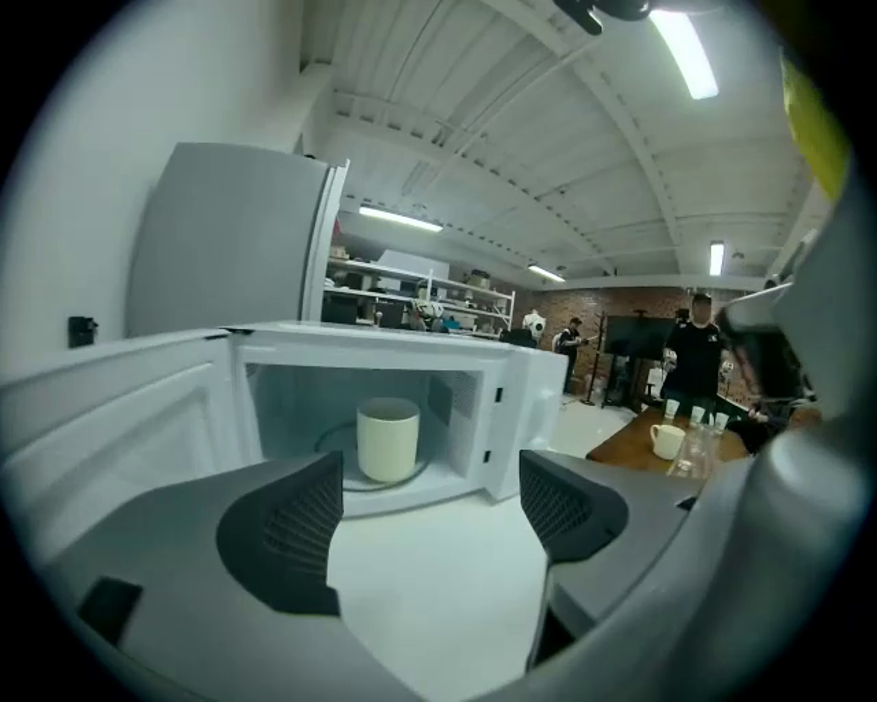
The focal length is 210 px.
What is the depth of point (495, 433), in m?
0.29
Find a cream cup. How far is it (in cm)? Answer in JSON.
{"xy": [387, 439], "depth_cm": 24.8}
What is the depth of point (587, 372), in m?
4.24
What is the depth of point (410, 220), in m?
2.56
